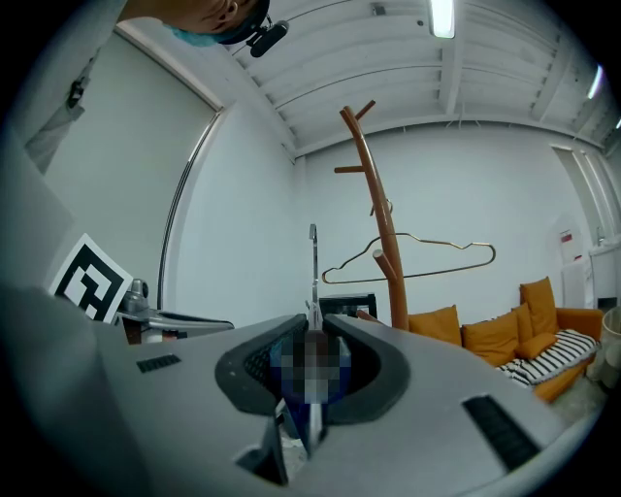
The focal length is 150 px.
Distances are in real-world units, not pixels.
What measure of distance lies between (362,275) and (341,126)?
1706mm

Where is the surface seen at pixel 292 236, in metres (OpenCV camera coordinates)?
(-0.214, -0.079, 1.435)

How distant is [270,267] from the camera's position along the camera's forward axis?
1058mm

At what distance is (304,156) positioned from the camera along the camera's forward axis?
176.5cm

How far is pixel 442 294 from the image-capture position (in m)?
0.893

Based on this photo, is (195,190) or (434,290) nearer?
(195,190)

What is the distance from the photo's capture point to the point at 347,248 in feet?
4.307

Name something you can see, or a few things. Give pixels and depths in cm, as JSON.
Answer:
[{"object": "stand", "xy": [380, 223], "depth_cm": 29.6}]

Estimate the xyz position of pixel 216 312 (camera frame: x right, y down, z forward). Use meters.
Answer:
(-0.483, 0.336, 0.611)

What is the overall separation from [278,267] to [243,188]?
2.134 ft

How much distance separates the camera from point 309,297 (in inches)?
52.61

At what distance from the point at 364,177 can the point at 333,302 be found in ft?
4.122

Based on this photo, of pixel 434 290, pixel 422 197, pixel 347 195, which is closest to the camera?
pixel 434 290

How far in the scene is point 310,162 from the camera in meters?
1.771

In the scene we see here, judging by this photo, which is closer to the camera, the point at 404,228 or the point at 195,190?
the point at 195,190

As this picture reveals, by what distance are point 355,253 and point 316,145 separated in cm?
138.1

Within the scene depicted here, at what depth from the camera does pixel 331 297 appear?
0.918 m

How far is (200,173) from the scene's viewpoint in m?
0.624
